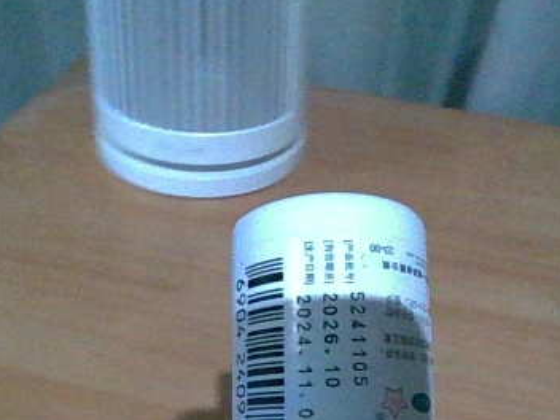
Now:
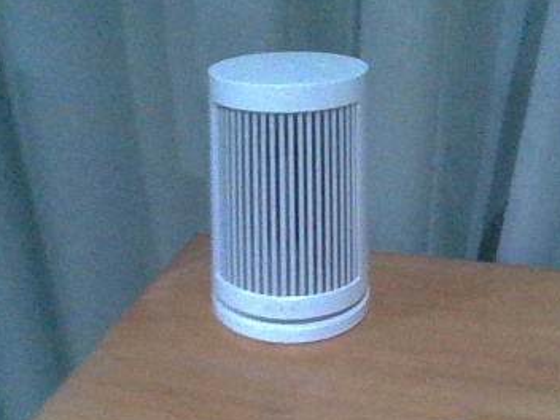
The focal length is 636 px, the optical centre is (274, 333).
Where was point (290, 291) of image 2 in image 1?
[193, 127]
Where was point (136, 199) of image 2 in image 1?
[17, 3]
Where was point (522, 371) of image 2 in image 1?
[489, 249]
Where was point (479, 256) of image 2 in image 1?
[445, 102]
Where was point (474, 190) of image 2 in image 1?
[447, 13]
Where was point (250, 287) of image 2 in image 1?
[141, 118]
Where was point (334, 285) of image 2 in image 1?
[253, 122]
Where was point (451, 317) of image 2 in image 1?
[404, 175]
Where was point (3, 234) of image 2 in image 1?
out of view
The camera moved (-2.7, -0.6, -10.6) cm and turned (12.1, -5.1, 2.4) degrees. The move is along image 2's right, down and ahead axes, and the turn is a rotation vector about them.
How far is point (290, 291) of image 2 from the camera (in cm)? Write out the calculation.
Same point in image 1: (193, 127)
Lens distortion: small
Without the rotation = (193, 127) rotated by (-12.1, 5.1, -2.4) degrees = (247, 271)
Shift in x = 247 − 290 = -43 px
Pixels from centre = 247 − 274 = -27 px
Depth = (focal length × move right − pixels from centre × move ahead) / shift = (636 × (-2.7) − (-27) × (-10.6)) / (-43) = (-1717.2 − 286.2) / (-43) = -2003.4 / (-43) = 46.6 cm
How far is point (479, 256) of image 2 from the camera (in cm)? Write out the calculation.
Same point in image 1: (445, 102)
Lens distortion: small
Without the rotation = (445, 102) rotated by (-12.1, 5.1, -2.4) degrees = (490, 233)
Shift in y = 233 − 256 = -23 px
Pixels from centre = 233 − 333 = -100 px
Depth = (focal length × move down − pixels from centre × move ahead) / shift = (636 × (-0.6) − (-100) × (-10.6)) / (-23) = (-381.6 − 1060) / (-23) = -1441.6 / (-23) = 62.7 cm
